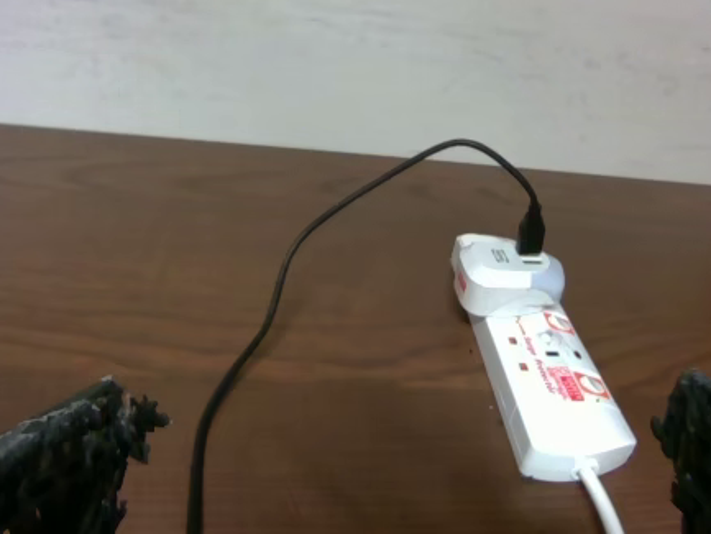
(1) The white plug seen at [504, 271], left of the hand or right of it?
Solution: right
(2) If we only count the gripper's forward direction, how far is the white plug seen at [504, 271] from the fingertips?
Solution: 9.3 inches
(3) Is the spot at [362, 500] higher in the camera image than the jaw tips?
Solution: no
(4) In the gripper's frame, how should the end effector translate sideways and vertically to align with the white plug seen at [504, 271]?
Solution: 3.0 inches to the right, then 3.7 inches down
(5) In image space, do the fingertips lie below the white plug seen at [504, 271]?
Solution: yes
